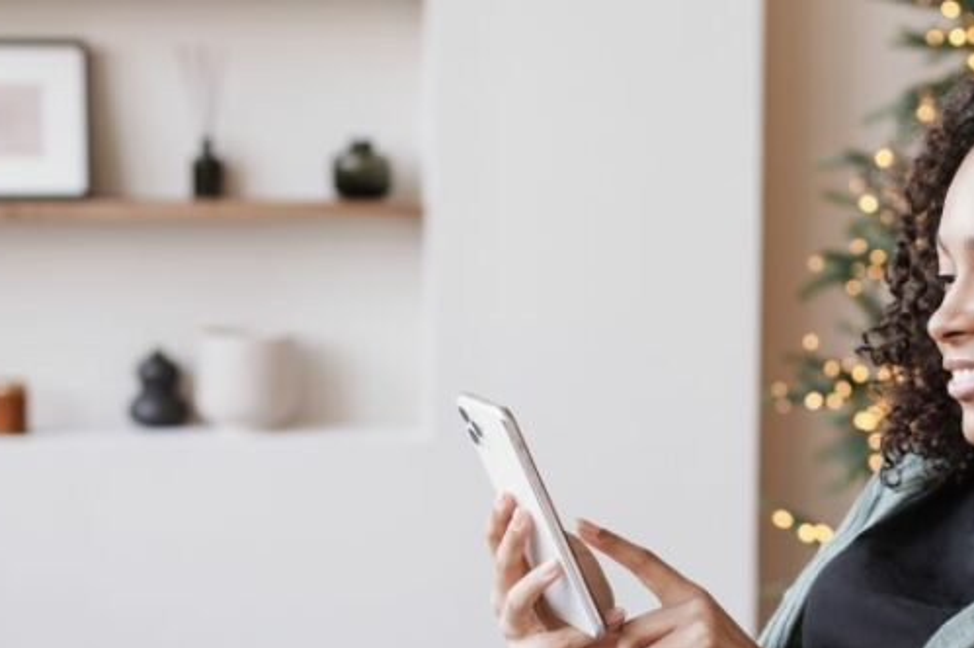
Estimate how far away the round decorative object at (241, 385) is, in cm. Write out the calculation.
Opposite edges: (193, 379), (303, 379)
Physical size ~ 18.8 cm
Size in the image = 303 - 193 = 110 px
Focal length ~ 2170 px
Depth = focal length * physical size / size in the image = 2170 * 18.8 / 110 = 370.9 cm
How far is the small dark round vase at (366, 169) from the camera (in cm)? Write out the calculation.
Opposite edges: (362, 138), (362, 201)
Physical size ~ 11.0 cm
Size in the image = 201 - 138 = 63 px
Depth = focal length * physical size / size in the image = 2170 * 11.0 / 63 = 378.9 cm
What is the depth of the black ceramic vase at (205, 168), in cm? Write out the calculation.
Opposite edges: (206, 136), (206, 201)
Physical size ~ 11.1 cm
Size in the image = 201 - 136 = 65 px
Depth = focal length * physical size / size in the image = 2170 * 11.1 / 65 = 370.6 cm
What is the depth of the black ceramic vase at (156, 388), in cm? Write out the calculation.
Opposite edges: (158, 347), (158, 428)
Physical size ~ 14.0 cm
Size in the image = 428 - 347 = 81 px
Depth = focal length * physical size / size in the image = 2170 * 14.0 / 81 = 375.1 cm
